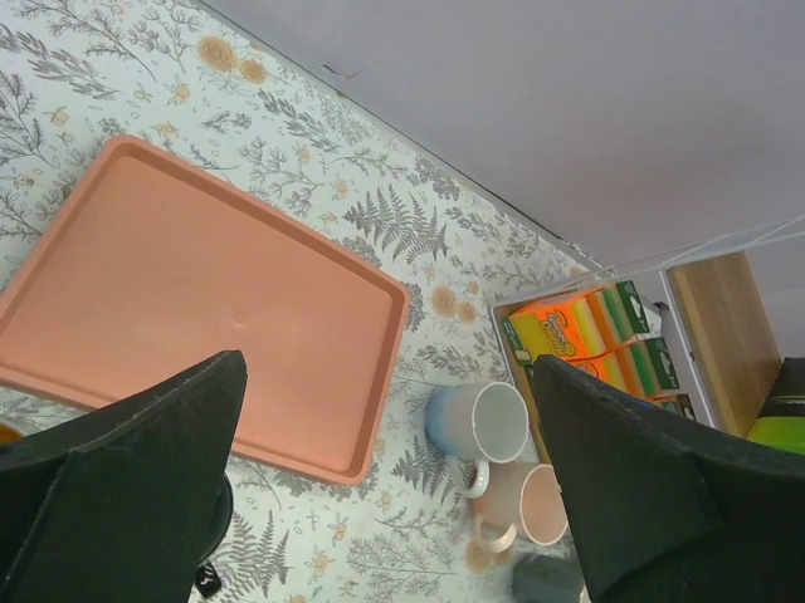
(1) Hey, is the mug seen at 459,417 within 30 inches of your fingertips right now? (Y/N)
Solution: Y
